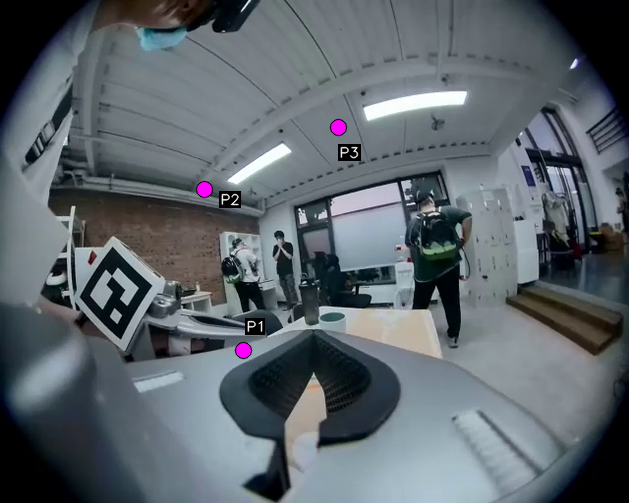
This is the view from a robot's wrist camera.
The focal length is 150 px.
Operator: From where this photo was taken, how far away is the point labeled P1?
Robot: 0.3 feet
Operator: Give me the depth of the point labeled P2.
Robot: 8.5 feet
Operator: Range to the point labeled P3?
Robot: 5.6 feet
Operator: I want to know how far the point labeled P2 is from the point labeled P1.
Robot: 12.2 feet
